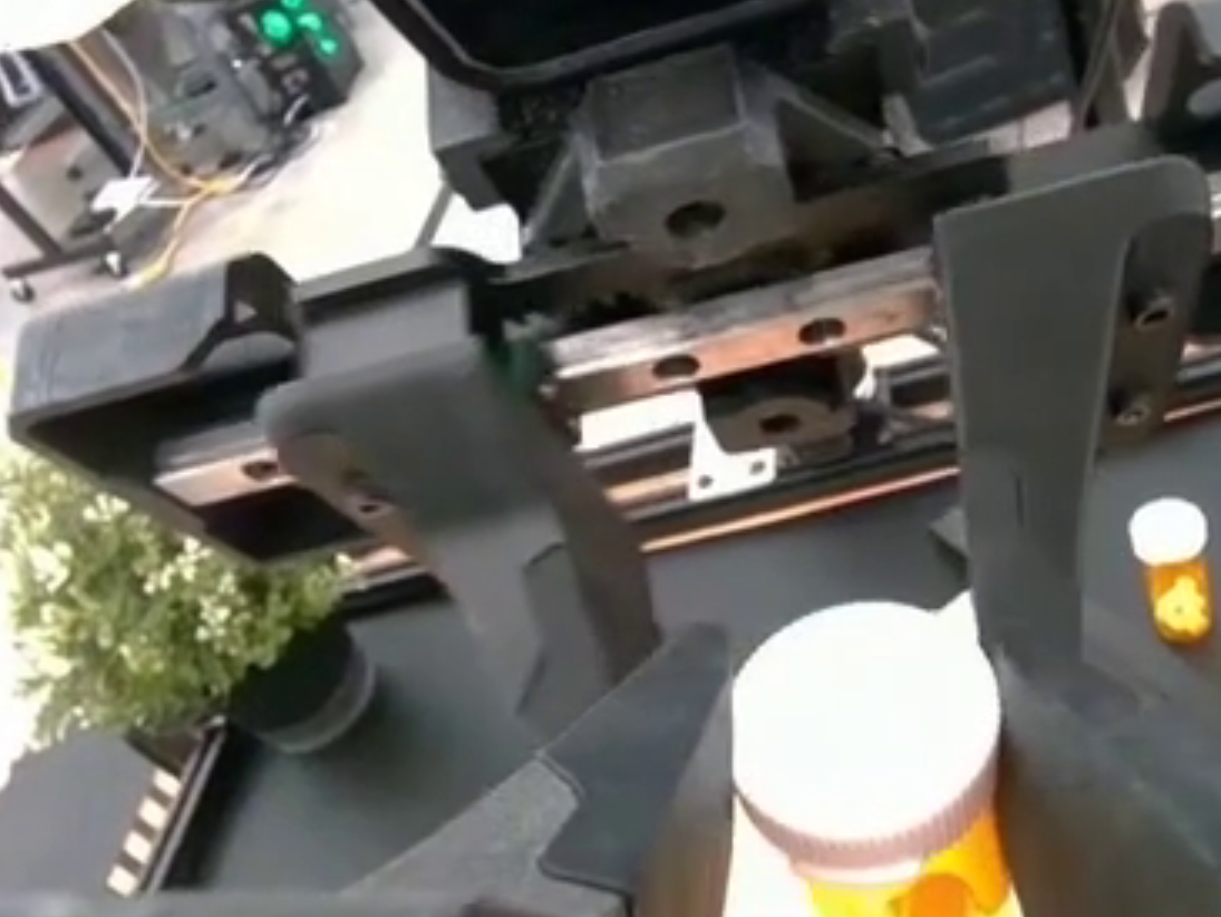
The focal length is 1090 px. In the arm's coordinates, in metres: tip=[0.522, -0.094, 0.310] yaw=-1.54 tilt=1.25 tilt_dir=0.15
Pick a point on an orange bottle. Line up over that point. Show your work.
Orange bottle: at (881, 808)
Spot straight below the gripper: (868, 689)
Error right in the image ≈ 0.001 m
Error up in the image ≈ -0.019 m
Image right, in the arm's axes = (cos(yaw), sin(yaw)) = (cos(-1.54), sin(-1.54)) = (0.031, -1.000)
Image up, in the arm's axes = (-sin(yaw), cos(yaw)) = (1.000, 0.031)
Move = error right × image right + error up × image up = 0.001 × (0.031, -1.000) + (-0.019) × (1.000, 0.031) = (-0.019, -0.002) m
Goal = tip + move = (0.522, -0.094) + (-0.019, -0.002) = (0.503, -0.096) m
Distance to move = √((-0.019)² + (-0.002)²) = 0.019 m
Lined up to begin with (within 0.02 m)? 0.019 < 0.02, so yes
